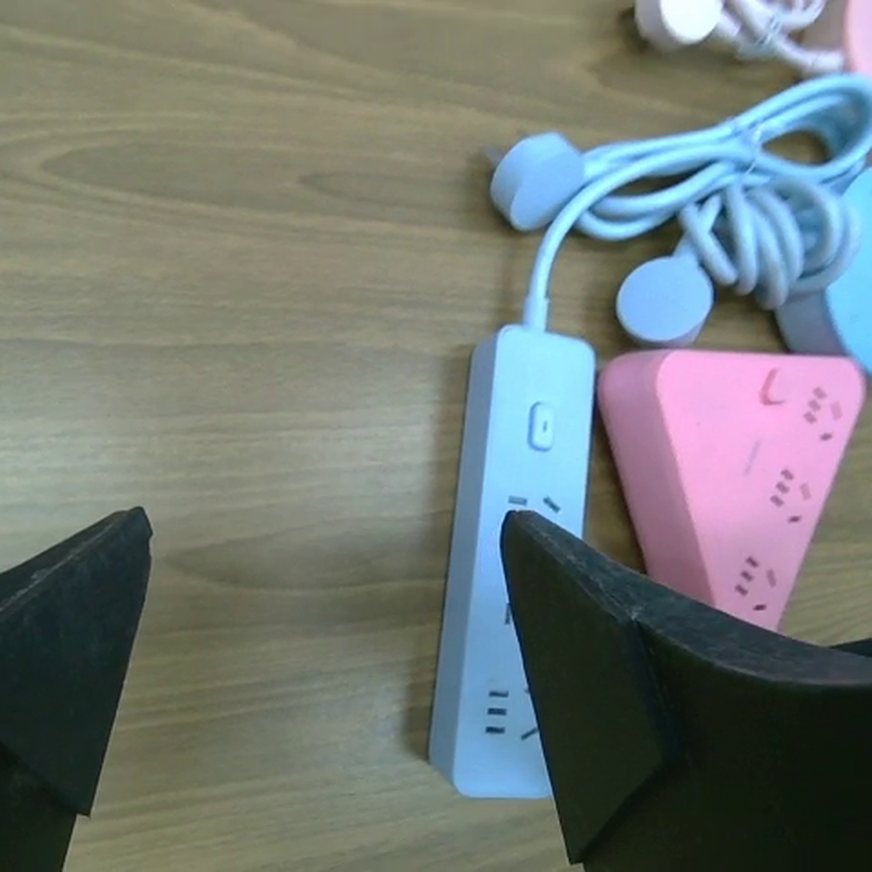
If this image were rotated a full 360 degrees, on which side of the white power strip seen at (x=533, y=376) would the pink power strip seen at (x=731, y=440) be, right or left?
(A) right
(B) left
A
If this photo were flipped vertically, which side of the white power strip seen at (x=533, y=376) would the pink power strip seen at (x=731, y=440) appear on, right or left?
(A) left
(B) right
B
